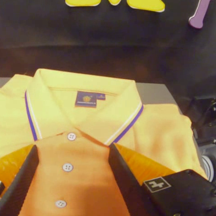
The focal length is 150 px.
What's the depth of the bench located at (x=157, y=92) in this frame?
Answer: Roughly 0.254 m.
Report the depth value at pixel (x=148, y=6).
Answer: Roughly 0.396 m.
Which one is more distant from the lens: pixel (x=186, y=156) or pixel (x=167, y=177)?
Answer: Pixel (x=186, y=156).
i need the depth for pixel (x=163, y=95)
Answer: Roughly 0.250 m.
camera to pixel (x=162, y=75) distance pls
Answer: Roughly 0.717 m.
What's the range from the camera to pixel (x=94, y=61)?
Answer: Roughly 0.585 m.
